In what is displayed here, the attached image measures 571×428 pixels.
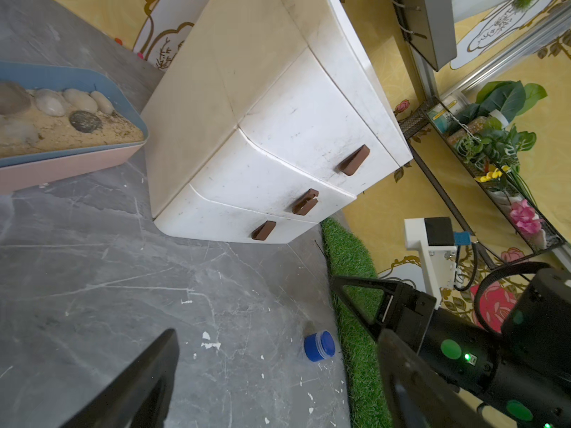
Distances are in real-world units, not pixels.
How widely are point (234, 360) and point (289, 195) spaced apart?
184mm

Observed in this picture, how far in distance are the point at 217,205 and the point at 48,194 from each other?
14.6cm

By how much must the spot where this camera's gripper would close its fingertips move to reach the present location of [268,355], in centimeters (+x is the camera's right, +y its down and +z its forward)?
(-1.8, 11.7, 20.7)

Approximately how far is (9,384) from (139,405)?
0.486ft

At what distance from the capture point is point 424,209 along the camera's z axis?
0.767 m

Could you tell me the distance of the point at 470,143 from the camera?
60.4cm

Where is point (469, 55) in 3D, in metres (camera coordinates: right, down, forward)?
(0.508, -0.413, 0.674)

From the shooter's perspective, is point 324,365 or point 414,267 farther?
point 414,267

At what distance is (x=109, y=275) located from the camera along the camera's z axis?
0.684ft

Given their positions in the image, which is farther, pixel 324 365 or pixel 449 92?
pixel 449 92

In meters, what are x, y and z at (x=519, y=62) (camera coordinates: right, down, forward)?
(0.650, -0.398, 0.686)

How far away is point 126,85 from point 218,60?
8.31 inches

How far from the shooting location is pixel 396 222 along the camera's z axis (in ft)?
2.659

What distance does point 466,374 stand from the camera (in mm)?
237

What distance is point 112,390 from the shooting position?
6.5 centimetres

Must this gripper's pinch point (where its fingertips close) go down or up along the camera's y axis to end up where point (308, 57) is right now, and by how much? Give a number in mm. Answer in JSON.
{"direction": "up", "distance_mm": 148}

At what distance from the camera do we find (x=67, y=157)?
0.187 metres

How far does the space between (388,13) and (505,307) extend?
2.306 feet

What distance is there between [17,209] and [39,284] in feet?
0.200

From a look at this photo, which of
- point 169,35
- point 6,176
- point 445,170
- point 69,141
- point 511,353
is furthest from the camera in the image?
point 445,170

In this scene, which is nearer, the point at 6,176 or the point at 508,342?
the point at 6,176

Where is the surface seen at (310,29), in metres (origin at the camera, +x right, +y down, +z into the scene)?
(0.017, -0.115, 0.157)

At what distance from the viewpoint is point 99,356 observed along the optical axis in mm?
179

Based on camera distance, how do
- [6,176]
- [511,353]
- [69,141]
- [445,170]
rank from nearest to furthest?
[6,176], [69,141], [511,353], [445,170]

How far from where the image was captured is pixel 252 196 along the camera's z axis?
26.5 centimetres

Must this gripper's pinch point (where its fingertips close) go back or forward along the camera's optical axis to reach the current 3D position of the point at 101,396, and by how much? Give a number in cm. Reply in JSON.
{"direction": "back", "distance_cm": 3.3}

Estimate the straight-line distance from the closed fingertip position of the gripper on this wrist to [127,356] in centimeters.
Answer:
17.0
